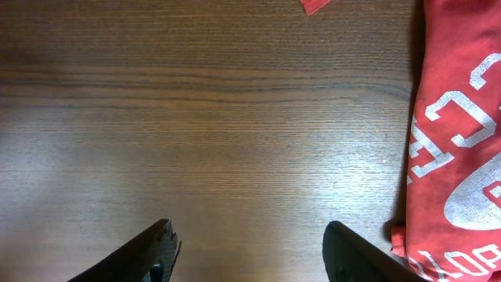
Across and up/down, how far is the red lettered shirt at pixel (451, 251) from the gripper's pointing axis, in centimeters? right 18.9 cm; down 12.0 cm
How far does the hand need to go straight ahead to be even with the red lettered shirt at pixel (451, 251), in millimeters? 100 mm
